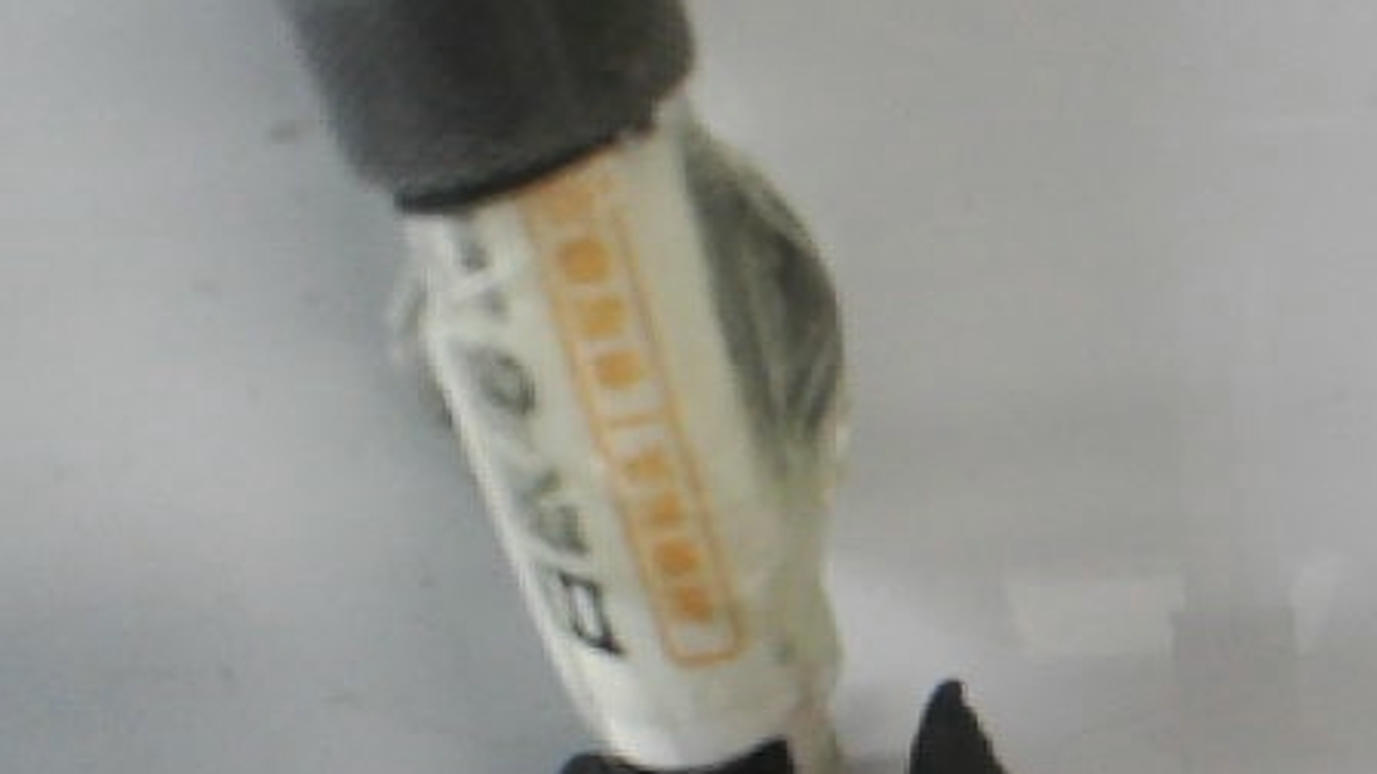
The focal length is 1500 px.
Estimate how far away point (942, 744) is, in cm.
11.1
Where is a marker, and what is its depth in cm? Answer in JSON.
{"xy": [625, 302], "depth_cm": 8.2}
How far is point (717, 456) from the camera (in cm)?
8.8
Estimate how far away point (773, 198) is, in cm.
8.7
